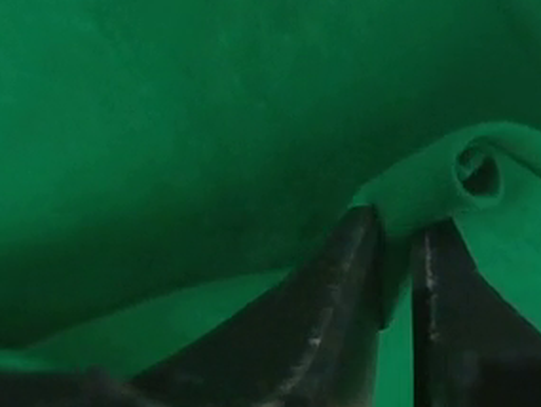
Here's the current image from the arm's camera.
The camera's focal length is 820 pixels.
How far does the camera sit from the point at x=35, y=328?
Roughly 11.0 inches.
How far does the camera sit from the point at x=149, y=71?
Roughly 8.8 inches.
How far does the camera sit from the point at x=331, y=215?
Roughly 8.9 inches.
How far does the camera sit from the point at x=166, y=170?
Roughly 9.3 inches.
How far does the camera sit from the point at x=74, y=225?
Roughly 10.1 inches.
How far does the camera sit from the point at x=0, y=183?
Roughly 10.1 inches.
